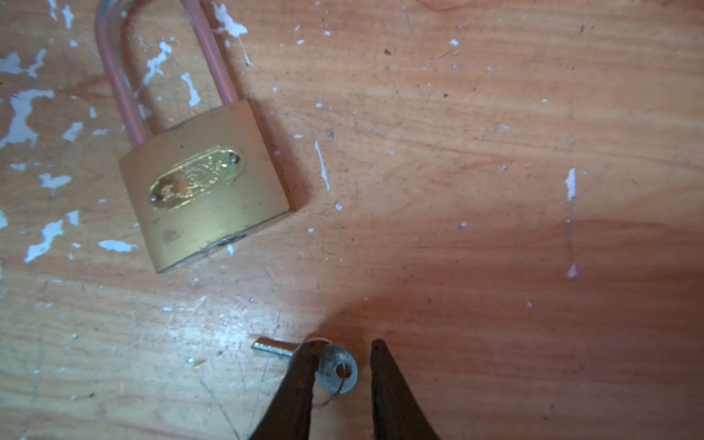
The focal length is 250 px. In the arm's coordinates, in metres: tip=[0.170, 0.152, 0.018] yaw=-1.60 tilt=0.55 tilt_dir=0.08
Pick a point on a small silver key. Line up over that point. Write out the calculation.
Small silver key: pixel (337, 367)
Where the gripper would land: (341, 349)
Error right in the image ≈ -0.001 m
Error up in the image ≈ -0.007 m
Image right, in the arm's axes = (cos(yaw), sin(yaw)) = (cos(-1.60), sin(-1.60)) = (-0.029, -1.000)
Image up, in the arm's axes = (-sin(yaw), cos(yaw)) = (1.000, -0.029)
Move = error right × image right + error up × image up = -0.001 × (-0.029, -1.000) + (-0.007) × (1.000, -0.029) = (-0.007, 0.001) m
Goal = tip + move = (0.170, 0.152) + (-0.007, 0.001) = (0.163, 0.153) m
Distance to move = √((-0.007)² + 0.001²) = 0.007 m
Already lined up (within 0.02 m)? 0.007 < 0.02, so yes
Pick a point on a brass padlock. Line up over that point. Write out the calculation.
Brass padlock: pixel (205, 186)
Where the gripper would land: (341, 349)
Error right in the image ≈ -0.049 m
Error up in the image ≈ 0.059 m
Image right, in the arm's axes = (cos(yaw), sin(yaw)) = (cos(-1.60), sin(-1.60)) = (-0.029, -1.000)
Image up, in the arm's axes = (-sin(yaw), cos(yaw)) = (1.000, -0.029)
Move = error right × image right + error up × image up = -0.049 × (-0.029, -1.000) + 0.059 × (1.000, -0.029) = (0.060, 0.047) m
Goal = tip + move = (0.170, 0.152) + (0.060, 0.047) = (0.230, 0.199) m
Distance to move = √(0.060² + 0.047²) = 0.076 m
Already lined up (within 0.02 m)? 0.076 ≥ 0.02, so no
